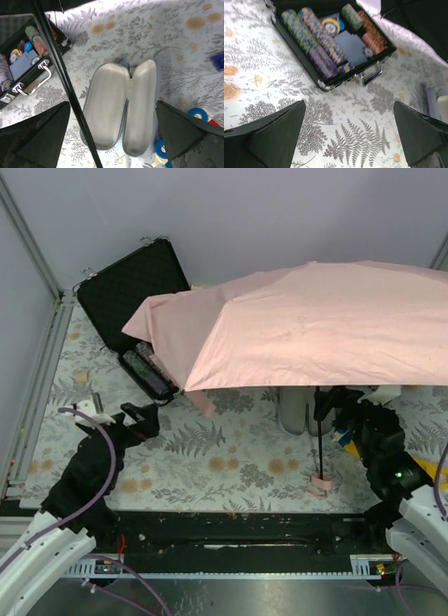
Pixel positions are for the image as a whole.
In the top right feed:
how far apart point 260,36 and the cloth near 349,105
=> Approx. 23.6 cm.
I'd like to know which is nearer the camera: the cloth near 349,105 or point 425,97.
=> The cloth near 349,105.
is point 271,143 further away than 20 cm from cam
=> No.
Tell me: point 353,60 or point 396,77, which is nearer the camera?
=> Point 353,60.
what depth is point 260,36 at
=> Approx. 32.9 cm.
Point 353,60 to point 446,51, how far?
=> Approx. 48.4 cm.
From where this photo was taken, how far away is point 446,51?
=> Approx. 58.7 cm.
